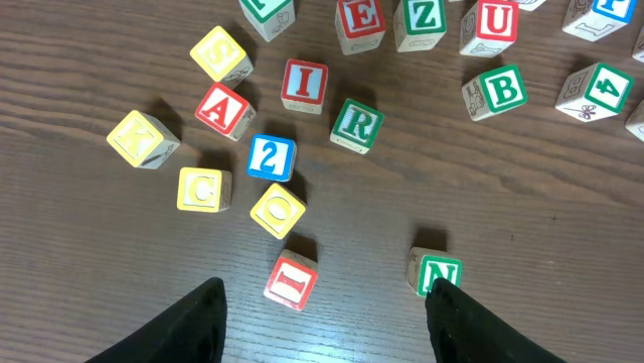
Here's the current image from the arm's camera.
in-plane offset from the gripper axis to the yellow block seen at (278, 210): Left by 3.2cm, down by 4.7cm
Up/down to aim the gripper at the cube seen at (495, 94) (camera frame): Up
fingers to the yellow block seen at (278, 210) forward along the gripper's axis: 12.8cm
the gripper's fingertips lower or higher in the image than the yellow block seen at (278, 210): Lower
